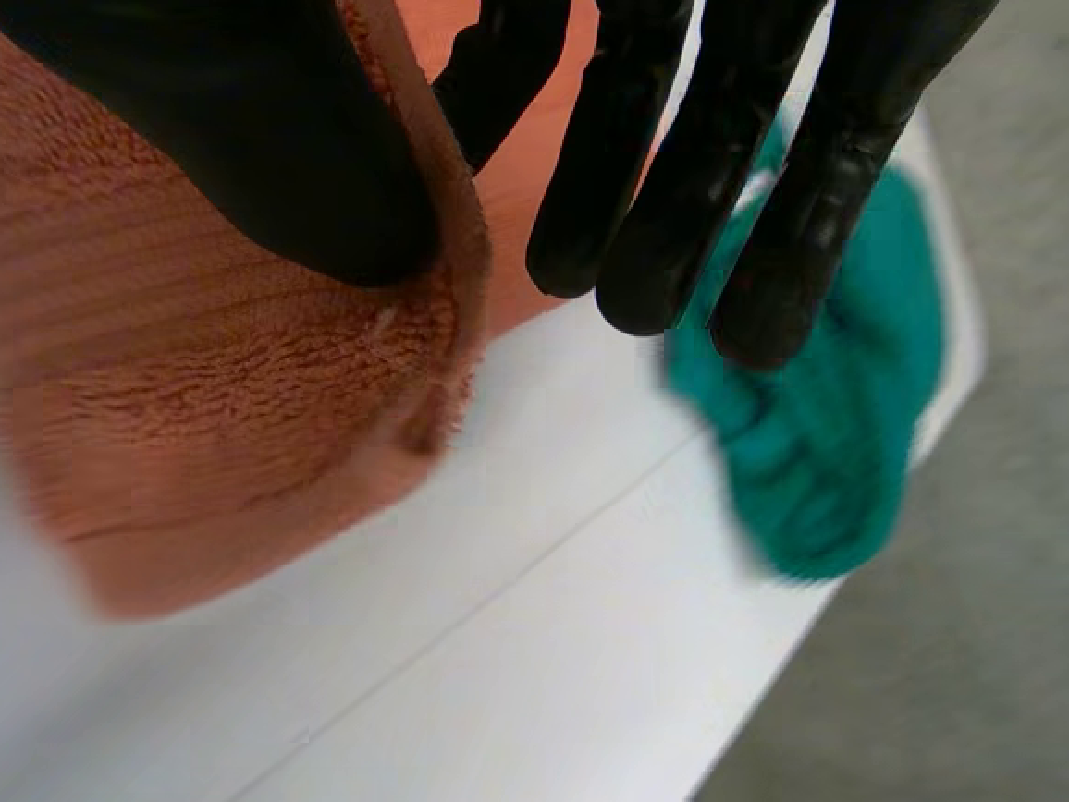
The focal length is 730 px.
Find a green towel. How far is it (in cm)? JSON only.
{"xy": [814, 433], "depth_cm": 29.8}
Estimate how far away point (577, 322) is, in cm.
29.1
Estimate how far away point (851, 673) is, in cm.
88.7
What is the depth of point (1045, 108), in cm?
56.2
